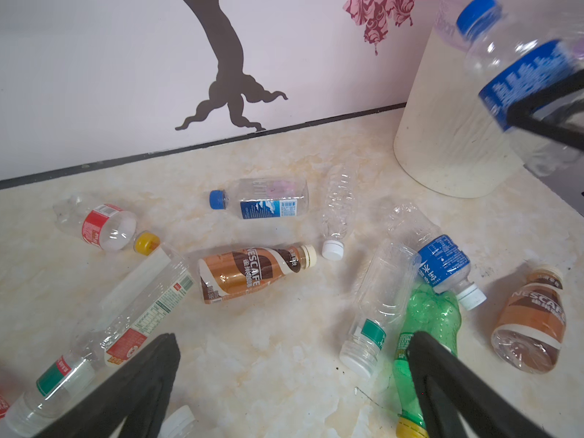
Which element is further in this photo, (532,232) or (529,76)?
(532,232)

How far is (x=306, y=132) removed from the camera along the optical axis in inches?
21.94

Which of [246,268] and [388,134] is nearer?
[246,268]

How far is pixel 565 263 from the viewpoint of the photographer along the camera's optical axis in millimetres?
410

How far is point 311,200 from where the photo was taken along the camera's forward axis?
454 mm

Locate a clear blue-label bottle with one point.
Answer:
(437, 257)

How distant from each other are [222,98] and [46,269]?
0.403 metres

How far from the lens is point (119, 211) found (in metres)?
0.358

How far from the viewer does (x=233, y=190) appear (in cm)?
39.9

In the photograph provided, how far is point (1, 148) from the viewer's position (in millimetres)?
422

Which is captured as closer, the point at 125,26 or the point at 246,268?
the point at 246,268

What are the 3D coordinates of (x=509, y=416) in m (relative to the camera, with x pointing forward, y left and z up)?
(0.062, -0.053, -0.045)

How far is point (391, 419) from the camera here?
29.0cm

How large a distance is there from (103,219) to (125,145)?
227 mm

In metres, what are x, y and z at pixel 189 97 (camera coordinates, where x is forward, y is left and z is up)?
(0.479, 0.205, 0.228)

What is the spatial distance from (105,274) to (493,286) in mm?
586

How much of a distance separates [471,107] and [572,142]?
0.216 metres

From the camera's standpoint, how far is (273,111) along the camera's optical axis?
1.862 feet
